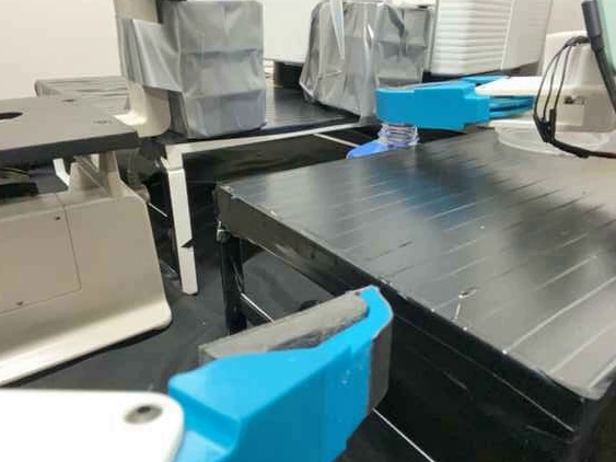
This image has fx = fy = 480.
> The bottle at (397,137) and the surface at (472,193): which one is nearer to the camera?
surface at (472,193)
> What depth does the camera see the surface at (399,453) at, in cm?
25.1
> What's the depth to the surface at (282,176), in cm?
33.6
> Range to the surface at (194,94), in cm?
41.0
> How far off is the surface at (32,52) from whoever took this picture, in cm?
84.3
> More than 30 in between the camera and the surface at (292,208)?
no
